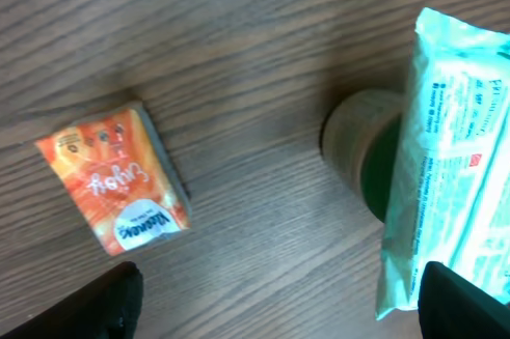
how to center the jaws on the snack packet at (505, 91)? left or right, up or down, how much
7.8 cm right; 4.4 cm up
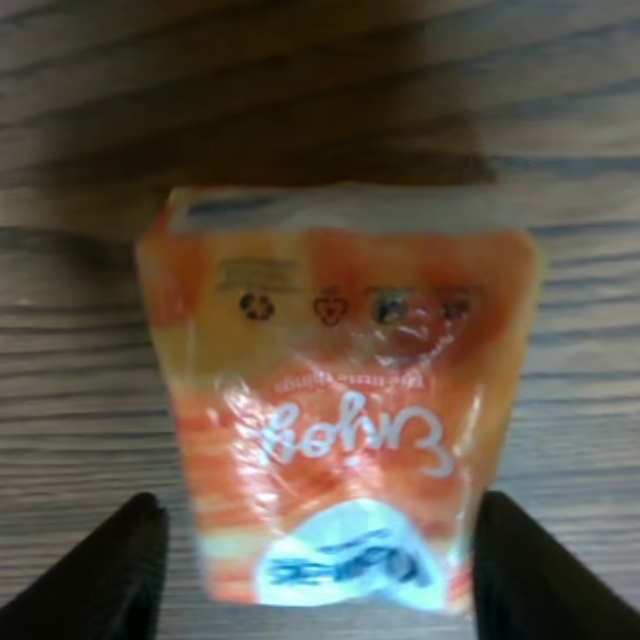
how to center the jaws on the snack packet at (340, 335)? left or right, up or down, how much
0.4 cm right; 3.7 cm up
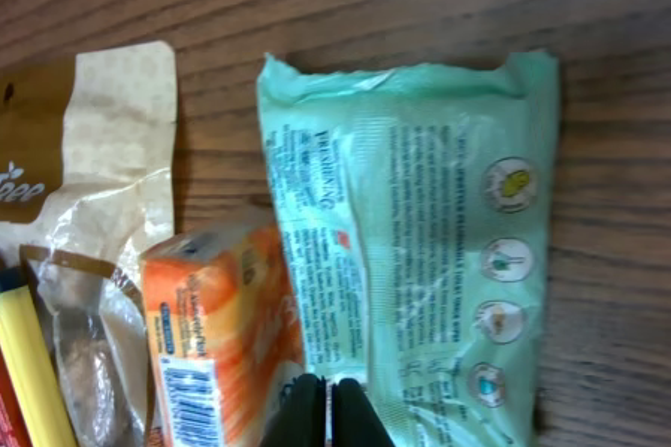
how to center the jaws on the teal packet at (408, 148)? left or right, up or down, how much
1.8 cm right; 4.0 cm up
